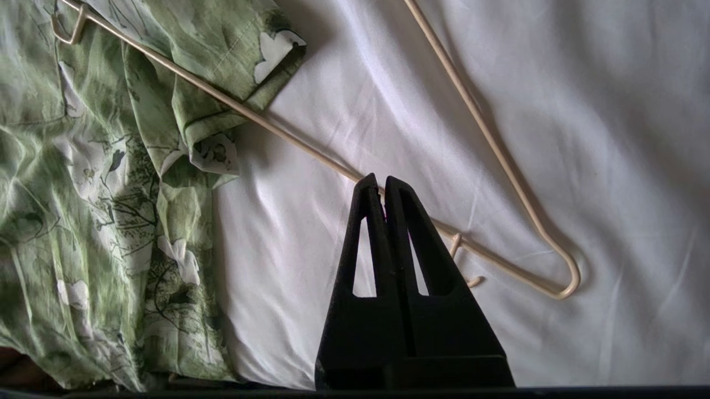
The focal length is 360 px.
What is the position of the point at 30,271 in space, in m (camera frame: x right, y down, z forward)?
(-0.322, 0.068, 0.353)

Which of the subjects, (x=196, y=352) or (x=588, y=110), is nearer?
(x=588, y=110)

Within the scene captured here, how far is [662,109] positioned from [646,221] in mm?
55

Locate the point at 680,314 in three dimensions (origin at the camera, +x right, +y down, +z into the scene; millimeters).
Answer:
(173, 60, 191)

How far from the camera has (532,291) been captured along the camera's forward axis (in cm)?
20.9

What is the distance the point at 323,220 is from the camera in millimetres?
236

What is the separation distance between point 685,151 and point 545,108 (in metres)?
0.065

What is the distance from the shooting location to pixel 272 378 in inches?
13.24

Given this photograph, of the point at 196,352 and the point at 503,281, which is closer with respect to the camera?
the point at 503,281

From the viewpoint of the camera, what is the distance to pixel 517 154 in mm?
182

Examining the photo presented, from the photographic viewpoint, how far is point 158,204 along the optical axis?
261mm

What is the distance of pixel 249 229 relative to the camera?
10.19 inches

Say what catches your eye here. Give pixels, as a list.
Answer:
- hanger (311,148)

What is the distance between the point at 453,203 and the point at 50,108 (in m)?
0.305

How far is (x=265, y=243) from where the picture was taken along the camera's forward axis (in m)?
0.259

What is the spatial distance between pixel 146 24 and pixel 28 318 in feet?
1.230

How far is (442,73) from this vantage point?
0.179 m

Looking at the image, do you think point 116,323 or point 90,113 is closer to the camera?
point 90,113
